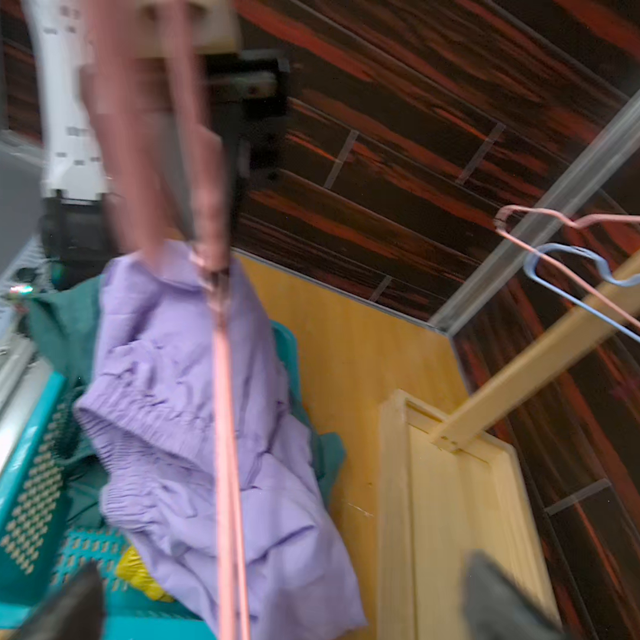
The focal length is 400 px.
Should the TCP slide left or right to align with the perforated turquoise plastic basket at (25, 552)?
Answer:
Left, I think.
what's the forward distance to the perforated turquoise plastic basket from the fingertips along the gripper's axis
Answer:
Approximately 16.2 centimeters.
